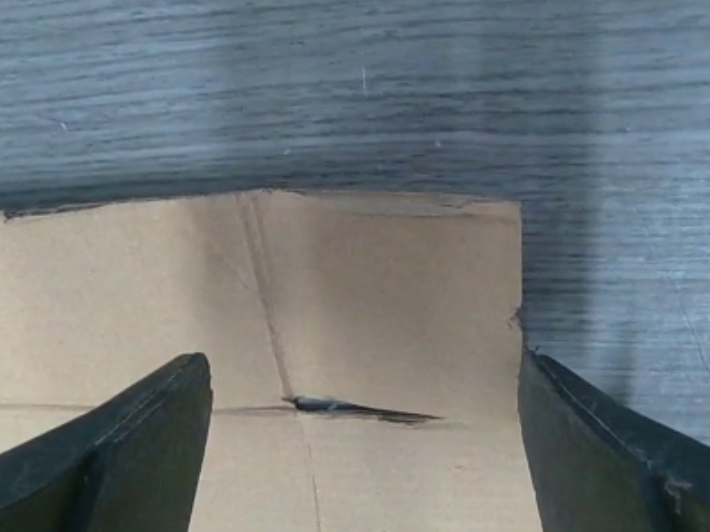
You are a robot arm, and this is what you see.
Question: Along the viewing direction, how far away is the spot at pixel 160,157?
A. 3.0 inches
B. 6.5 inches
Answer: B.

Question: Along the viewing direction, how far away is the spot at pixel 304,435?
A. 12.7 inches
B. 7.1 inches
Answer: B.

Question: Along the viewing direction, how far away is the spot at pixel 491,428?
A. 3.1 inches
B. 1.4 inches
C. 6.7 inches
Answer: C.

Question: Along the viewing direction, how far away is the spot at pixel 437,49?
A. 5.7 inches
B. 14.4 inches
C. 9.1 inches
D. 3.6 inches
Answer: A.

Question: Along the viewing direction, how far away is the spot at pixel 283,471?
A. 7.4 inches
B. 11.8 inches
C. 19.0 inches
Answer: A.

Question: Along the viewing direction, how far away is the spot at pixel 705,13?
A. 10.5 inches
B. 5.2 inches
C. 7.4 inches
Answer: B.

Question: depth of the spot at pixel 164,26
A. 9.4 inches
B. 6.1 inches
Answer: B.

